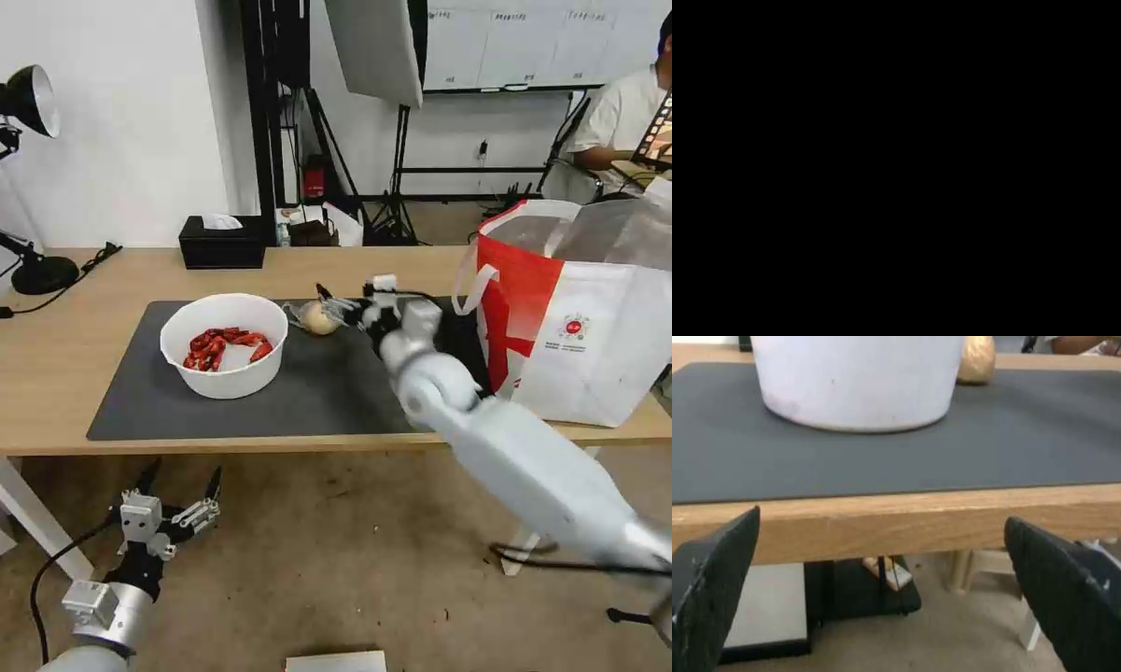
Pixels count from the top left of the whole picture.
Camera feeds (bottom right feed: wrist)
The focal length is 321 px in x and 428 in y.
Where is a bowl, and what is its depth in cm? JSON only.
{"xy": [856, 356], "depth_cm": 24.5}
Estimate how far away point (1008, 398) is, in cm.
43.4
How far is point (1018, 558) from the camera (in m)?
0.12
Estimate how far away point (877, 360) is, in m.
0.25
